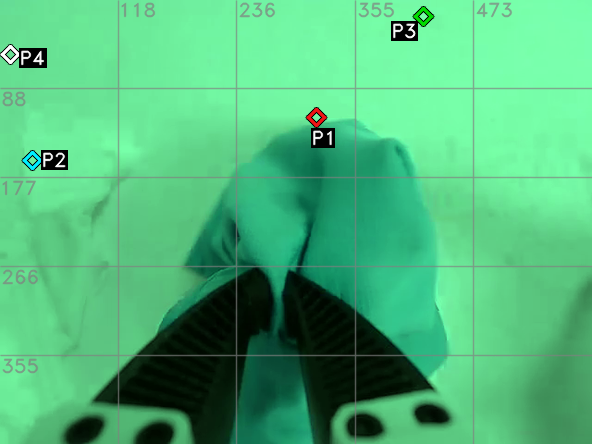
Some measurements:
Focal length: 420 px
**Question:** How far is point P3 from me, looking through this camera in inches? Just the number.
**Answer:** 12.0

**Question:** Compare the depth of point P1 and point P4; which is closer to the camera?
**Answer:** point P1

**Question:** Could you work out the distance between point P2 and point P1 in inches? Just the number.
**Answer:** 9.1

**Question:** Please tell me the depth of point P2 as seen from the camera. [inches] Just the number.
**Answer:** 13.3

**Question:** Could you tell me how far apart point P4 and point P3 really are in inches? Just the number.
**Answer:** 13.7

